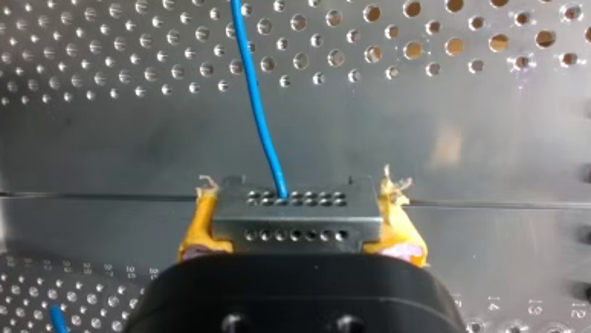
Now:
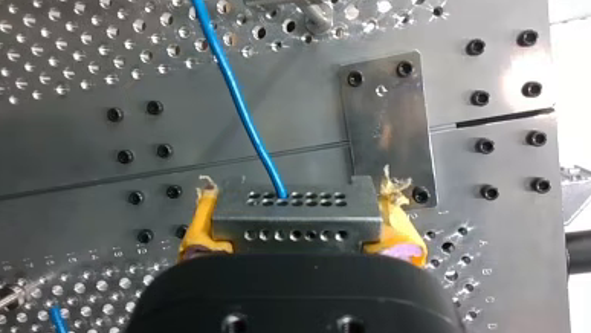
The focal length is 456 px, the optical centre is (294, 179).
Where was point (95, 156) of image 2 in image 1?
[547, 167]
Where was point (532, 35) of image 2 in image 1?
out of view
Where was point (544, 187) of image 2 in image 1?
out of view
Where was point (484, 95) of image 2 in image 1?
out of view
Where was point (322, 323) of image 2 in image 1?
on the gripper
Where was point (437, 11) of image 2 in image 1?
out of view
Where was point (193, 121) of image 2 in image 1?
out of view
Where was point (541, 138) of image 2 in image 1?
out of view
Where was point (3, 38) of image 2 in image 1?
out of view
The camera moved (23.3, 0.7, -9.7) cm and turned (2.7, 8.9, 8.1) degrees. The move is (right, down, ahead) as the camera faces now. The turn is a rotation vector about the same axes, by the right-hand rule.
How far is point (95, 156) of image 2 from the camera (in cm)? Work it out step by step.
In image 1: (547, 167)
Lens distortion: small
Without the rotation = (547, 167) rotated by (-2.7, -8.9, -8.1) degrees = (459, 160)
Disparity in x = 459 − 95 = 364 px
Pixels from centre = 459 − 294 = 165 px
Depth = (focal length × move right − pixels from centre × move ahead) / disparity = (456 × 23.3 − 165 × (-9.7)) / 364 = (10624.8 − (-1600.5)) / 364 = 12225.3 / 364 = 33.6 cm
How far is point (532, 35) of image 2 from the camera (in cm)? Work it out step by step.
In image 1: out of view, so can't triangulate
Depth by eye ≈ 27.4 cm
